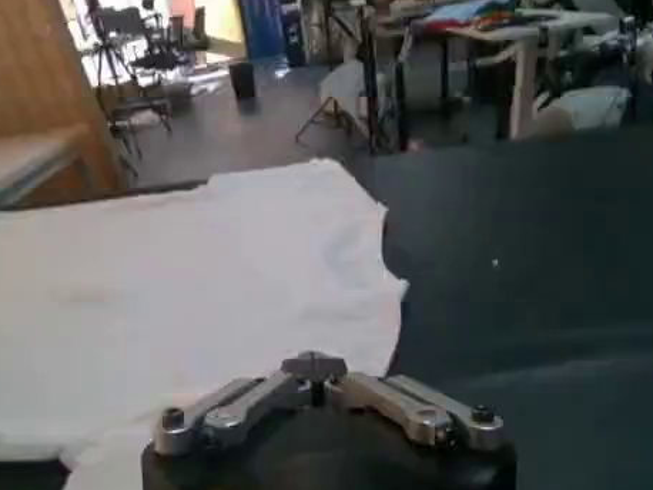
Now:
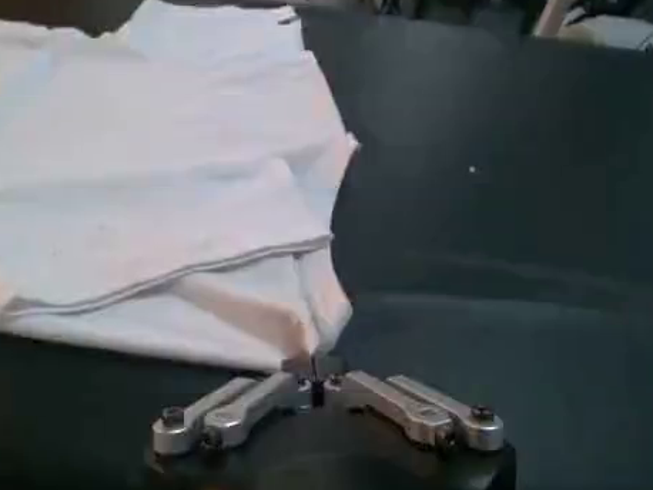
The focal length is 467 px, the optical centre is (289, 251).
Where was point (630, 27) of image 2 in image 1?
[596, 95]
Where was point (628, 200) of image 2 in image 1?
[636, 255]
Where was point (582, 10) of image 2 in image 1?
[547, 94]
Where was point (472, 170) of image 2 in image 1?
[495, 262]
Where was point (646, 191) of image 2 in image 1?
[650, 244]
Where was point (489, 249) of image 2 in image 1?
[530, 325]
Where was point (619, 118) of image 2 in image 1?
[607, 189]
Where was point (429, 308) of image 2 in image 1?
[495, 384]
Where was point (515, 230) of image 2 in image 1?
[547, 303]
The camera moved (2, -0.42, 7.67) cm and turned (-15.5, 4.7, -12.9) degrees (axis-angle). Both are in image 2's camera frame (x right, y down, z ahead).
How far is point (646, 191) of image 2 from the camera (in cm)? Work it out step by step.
Match in image 1: (650, 244)
Lens distortion: small
Without the rotation = (650, 244) rotated by (15.5, -4.7, 12.9) degrees = (605, 194)
Shift in x = 605 − 646 = -41 px
Pixels from centre = 605 − 289 = 316 px
Depth = (focal length × move right − pixels from centre × move ahead) ÷ shift = (467 × 2 − 316 × 7.67) ÷ (-41) = (934 − 2423.72) ÷ (-41) = -1489.72 ÷ (-41) = 36.3 cm
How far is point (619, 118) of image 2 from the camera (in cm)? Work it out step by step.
Match in image 1: (607, 189)
Lens distortion: small
Without the rotation = (607, 189) rotated by (15.5, -4.7, 12.9) degrees = (588, 132)
Shift in x = 588 − 619 = -31 px
Pixels from centre = 588 − 289 = 299 px
Depth = (focal length × move right − pixels from centre × move ahead) ÷ shift = (467 × 2 − 299 × 7.67) ÷ (-31) = (934 − 2293.33) ÷ (-31) = -1359.33 ÷ (-31) = 43.8 cm
